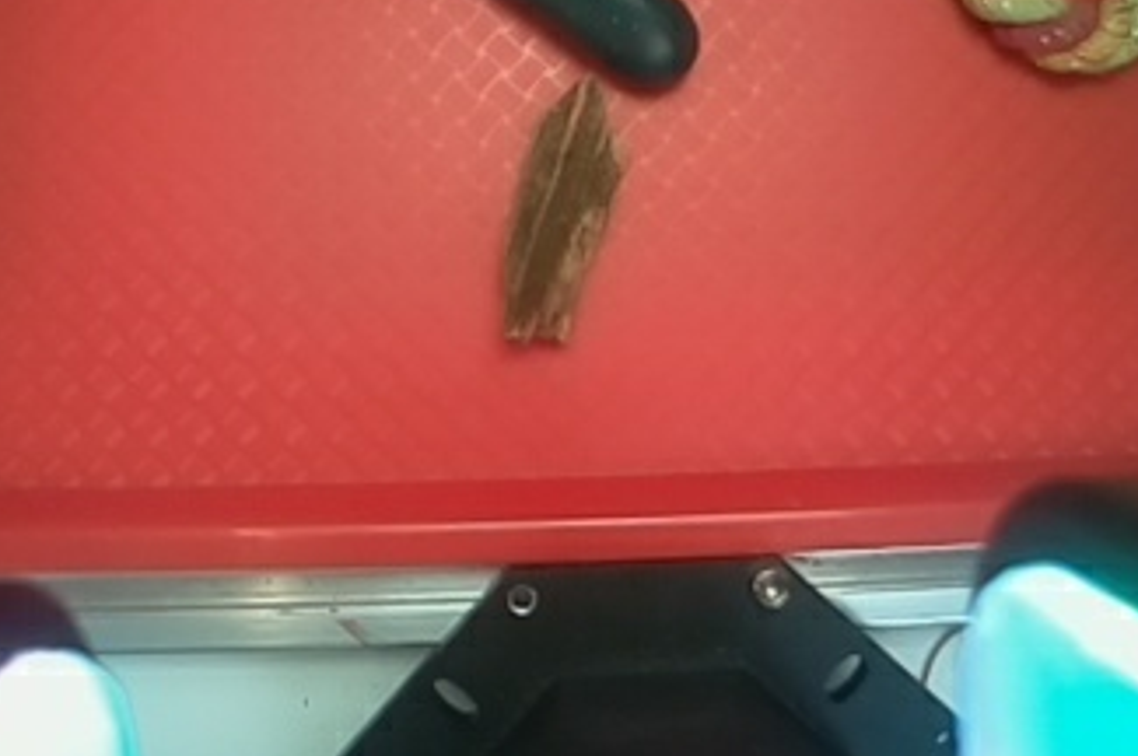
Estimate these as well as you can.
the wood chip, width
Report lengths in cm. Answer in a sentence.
In reality, the wood chip is 2.4 cm wide.

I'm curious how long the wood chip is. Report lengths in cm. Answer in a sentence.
The longest visible dimension of the wood chip is 6.8 cm.

